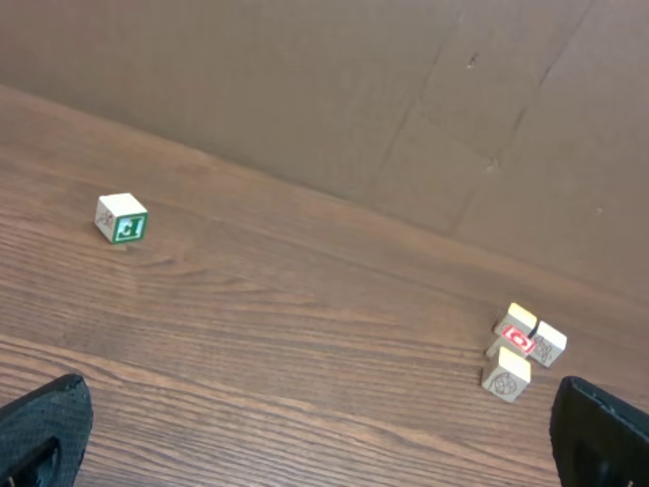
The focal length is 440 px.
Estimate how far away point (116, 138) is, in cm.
53.0
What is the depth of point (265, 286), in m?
0.399
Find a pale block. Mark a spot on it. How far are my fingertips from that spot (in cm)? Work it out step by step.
Where the fingertips would meet: pixel (311, 400), depth ≈ 9.5 cm
Pale block: pixel (507, 369), depth ≈ 37.7 cm
Ahead = object depth - fingertip depth = 37.7 - 9.5 = 28.2 cm
Right of the fingertips ≈ 16.7 cm
Down from the fingertips ≈ 7.4 cm
Total distance = sqrt(ahead^2 + right^2 + down^2) = sqrt(28.2^2 + 16.7^2 + 7.4^2) = 33.6 cm
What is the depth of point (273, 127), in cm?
58.9
